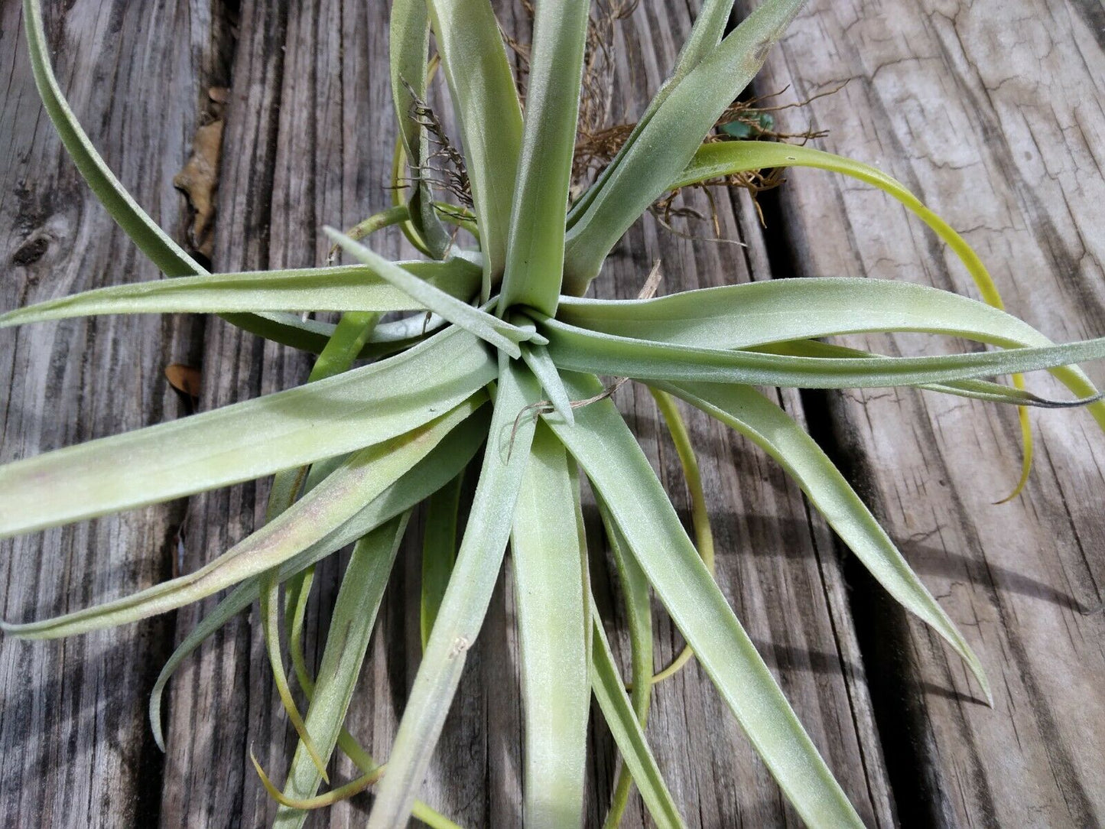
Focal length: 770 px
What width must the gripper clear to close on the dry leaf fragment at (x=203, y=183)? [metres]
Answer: Something like 0.013 m.
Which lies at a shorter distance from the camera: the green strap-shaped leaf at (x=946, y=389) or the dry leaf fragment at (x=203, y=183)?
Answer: The green strap-shaped leaf.
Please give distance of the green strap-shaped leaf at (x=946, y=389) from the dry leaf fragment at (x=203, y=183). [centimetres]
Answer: Best guess: 20.7 cm.
